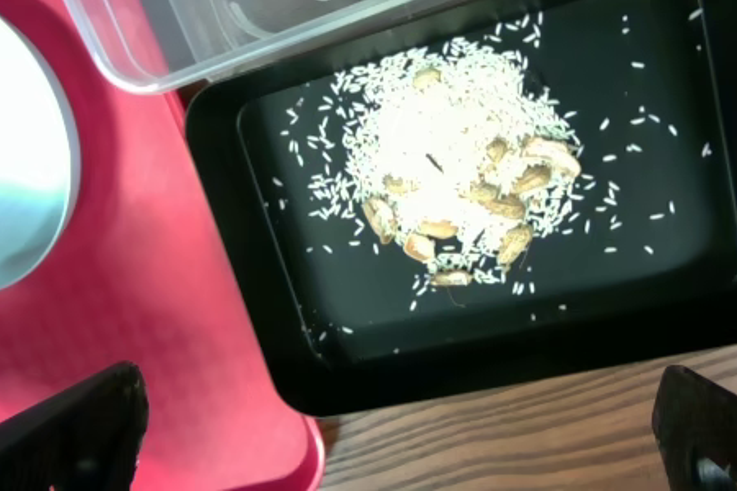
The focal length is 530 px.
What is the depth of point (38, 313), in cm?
34.3
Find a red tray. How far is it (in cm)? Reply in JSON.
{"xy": [130, 297], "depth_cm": 33.1}
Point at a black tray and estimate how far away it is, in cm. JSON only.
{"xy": [716, 293], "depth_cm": 28.0}
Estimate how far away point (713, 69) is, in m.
0.26
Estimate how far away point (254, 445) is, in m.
0.34
